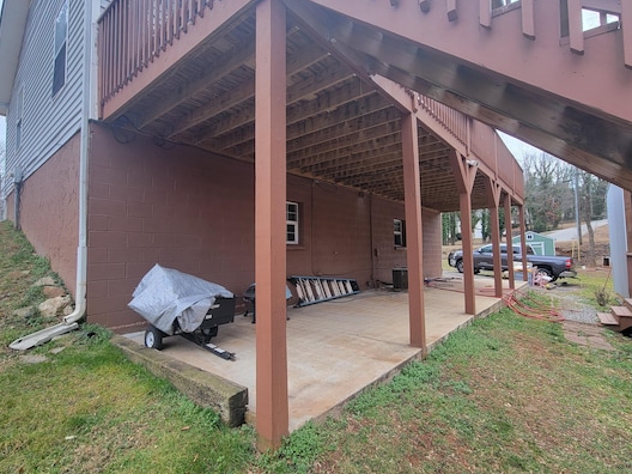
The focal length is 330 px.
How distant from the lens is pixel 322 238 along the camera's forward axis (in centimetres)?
786

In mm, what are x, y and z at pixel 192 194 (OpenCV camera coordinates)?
(-2009, -696, 5313)

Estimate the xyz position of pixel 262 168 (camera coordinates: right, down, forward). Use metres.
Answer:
(-0.36, -0.47, 2.23)

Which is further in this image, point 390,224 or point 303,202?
point 390,224

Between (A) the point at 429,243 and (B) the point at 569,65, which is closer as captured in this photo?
(B) the point at 569,65

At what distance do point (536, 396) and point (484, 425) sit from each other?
38.3 inches

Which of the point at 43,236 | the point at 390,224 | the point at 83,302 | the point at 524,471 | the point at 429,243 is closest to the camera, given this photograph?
the point at 524,471

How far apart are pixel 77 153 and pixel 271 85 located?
3851mm

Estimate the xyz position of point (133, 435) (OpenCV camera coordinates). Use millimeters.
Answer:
(-1261, 1367, 2284)

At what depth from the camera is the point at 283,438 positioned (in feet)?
6.96

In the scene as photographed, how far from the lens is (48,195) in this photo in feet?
18.6

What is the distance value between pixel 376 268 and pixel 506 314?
12.5 ft

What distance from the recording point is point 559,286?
39.8 ft

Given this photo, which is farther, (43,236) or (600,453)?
(43,236)

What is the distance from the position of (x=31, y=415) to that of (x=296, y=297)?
187 inches

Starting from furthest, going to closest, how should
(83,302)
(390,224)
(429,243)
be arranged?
1. (429,243)
2. (390,224)
3. (83,302)

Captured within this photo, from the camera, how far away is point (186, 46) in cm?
294

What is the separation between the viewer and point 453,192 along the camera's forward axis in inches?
404

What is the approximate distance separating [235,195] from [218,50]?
2.99 m

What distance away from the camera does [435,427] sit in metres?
2.51

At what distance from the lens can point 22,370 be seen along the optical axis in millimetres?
3095

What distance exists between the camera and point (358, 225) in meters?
9.27

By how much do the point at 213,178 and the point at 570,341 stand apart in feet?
20.7
